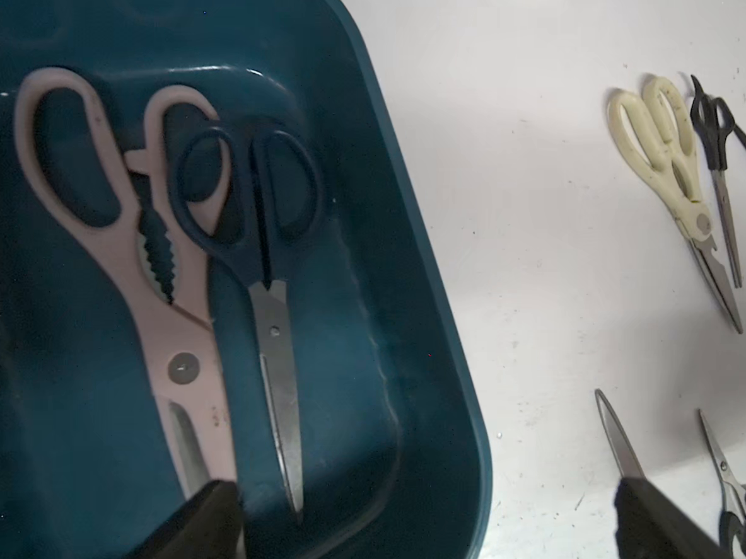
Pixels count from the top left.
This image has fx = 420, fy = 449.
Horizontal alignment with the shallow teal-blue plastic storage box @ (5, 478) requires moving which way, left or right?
Left
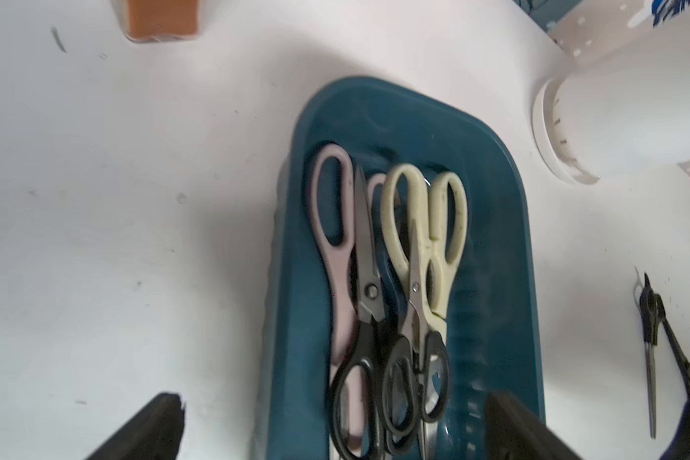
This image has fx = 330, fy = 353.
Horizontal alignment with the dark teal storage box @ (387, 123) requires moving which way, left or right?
Right
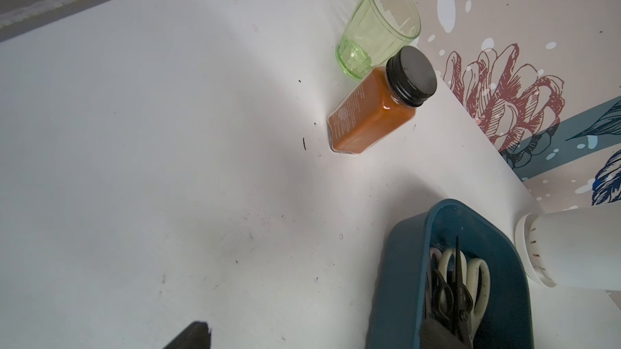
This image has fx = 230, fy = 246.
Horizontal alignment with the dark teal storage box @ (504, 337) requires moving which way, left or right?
Right
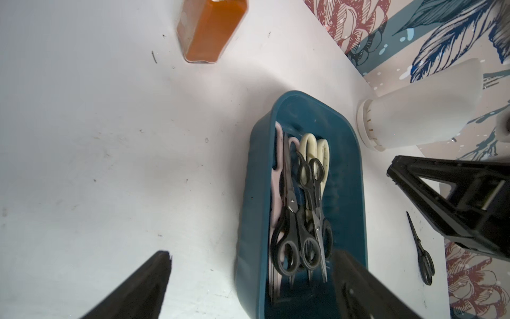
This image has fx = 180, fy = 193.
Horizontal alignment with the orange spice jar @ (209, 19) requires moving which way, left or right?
Left
